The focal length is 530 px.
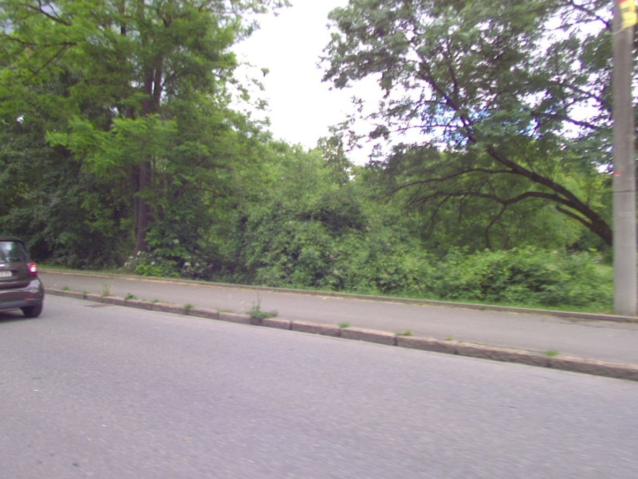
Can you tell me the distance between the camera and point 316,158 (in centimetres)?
5060

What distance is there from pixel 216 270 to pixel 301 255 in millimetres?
4468

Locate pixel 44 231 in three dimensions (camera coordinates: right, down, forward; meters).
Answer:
(-11.30, -0.31, 21.04)

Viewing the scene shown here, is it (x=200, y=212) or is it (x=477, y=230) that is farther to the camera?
(x=477, y=230)

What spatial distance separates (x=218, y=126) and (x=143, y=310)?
6.72m

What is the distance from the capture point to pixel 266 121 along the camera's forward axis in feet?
53.3

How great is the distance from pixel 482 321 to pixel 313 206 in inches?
239

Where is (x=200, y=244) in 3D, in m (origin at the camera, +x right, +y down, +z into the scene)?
(-3.99, 0.17, 17.70)

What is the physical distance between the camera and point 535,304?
9.19 metres

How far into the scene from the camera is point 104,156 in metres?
14.5

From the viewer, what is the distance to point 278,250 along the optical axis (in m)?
13.1

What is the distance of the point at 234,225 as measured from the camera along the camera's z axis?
583 inches

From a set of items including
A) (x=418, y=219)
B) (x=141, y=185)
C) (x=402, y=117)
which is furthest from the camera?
(x=402, y=117)

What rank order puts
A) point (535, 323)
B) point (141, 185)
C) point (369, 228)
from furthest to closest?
point (141, 185), point (369, 228), point (535, 323)

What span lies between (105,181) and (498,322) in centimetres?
1394

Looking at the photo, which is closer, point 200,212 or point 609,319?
point 609,319

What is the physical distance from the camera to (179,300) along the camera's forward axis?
10894 millimetres

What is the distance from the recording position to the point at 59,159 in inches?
950

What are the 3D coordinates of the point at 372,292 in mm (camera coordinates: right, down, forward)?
(1041, 1011, 10796)

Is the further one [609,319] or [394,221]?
[394,221]

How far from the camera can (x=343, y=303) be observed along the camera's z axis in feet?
32.8

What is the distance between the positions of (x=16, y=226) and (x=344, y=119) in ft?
51.7

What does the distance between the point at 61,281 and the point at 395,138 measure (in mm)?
17673
